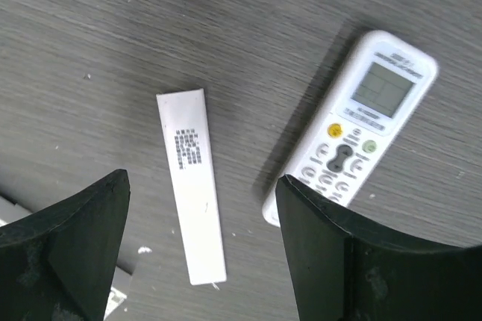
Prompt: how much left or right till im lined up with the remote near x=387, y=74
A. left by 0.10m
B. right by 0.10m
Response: B

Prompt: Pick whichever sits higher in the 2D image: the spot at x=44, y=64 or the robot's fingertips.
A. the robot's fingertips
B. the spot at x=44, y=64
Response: B

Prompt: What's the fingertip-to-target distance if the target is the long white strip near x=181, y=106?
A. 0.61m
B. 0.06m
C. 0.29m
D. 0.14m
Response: B

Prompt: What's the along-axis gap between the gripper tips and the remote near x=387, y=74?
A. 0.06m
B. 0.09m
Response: A

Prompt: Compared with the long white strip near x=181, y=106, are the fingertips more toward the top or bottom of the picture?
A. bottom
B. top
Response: A

